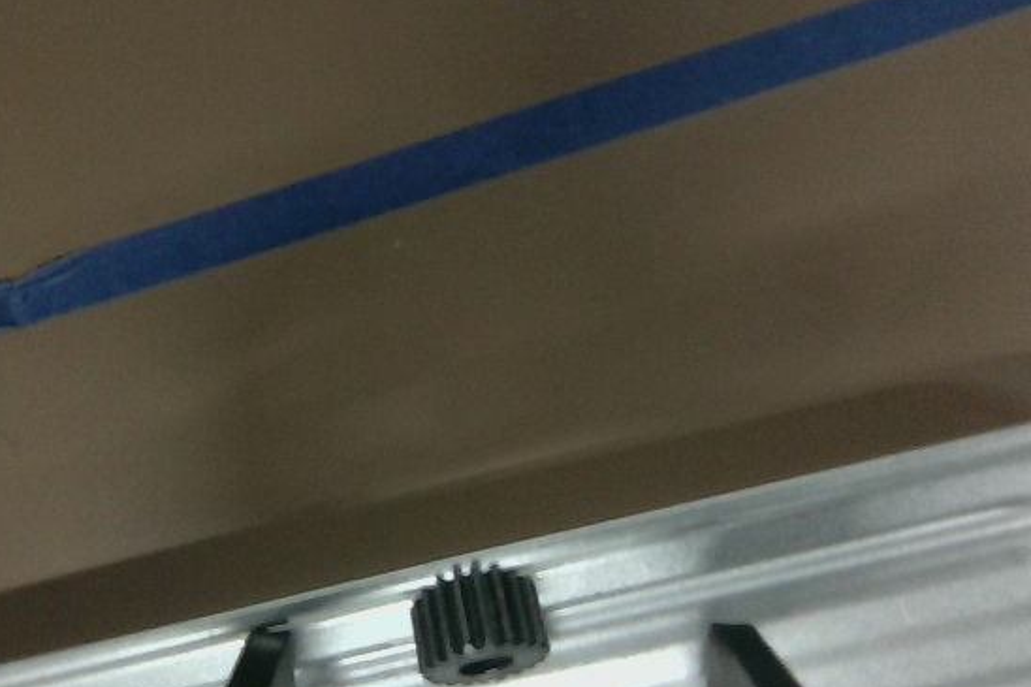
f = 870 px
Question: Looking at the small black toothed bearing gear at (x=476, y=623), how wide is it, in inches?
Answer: 0.8 inches.

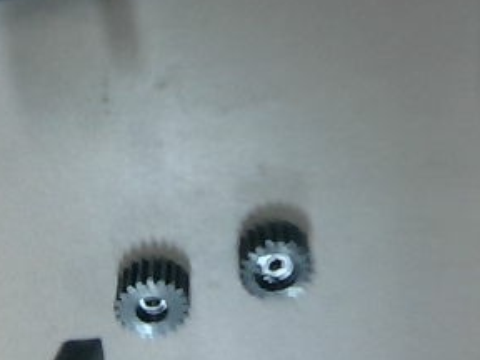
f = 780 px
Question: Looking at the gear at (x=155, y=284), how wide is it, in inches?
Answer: 0.8 inches.

